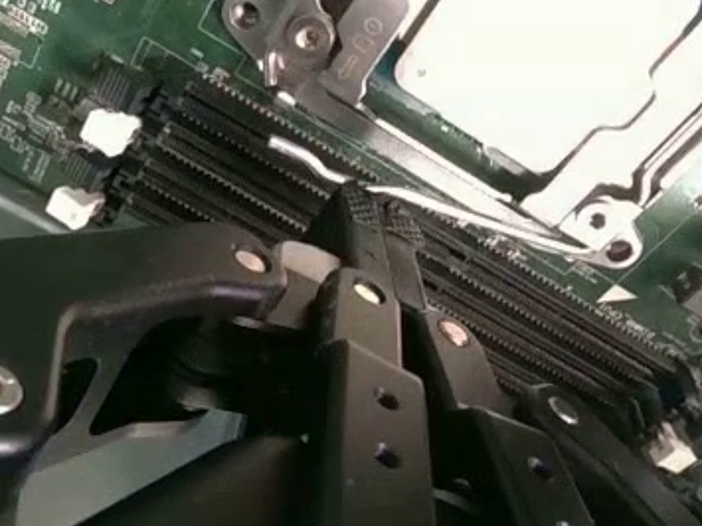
point (503, 246) z distance from camera (millimetres): 176
estimated depth of the thin bright locking lever near (434, 198) (millimetres): 171
viewer distance to point (192, 382) (millimetres): 106
viewer distance to point (180, 262) (millimetres): 101
point (540, 337) camera range (millimetres): 190
point (697, 87) ↔ the thin bright locking lever near (434, 198) distance (millimetres): 54
